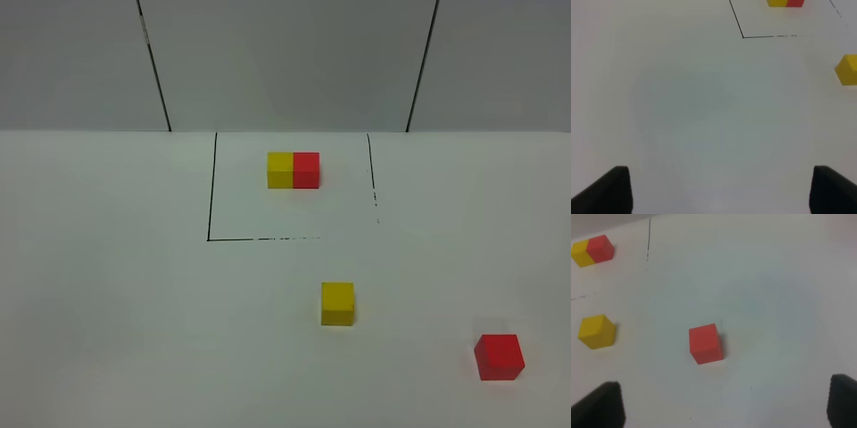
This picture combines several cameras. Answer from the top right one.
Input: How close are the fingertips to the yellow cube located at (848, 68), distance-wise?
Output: 387mm
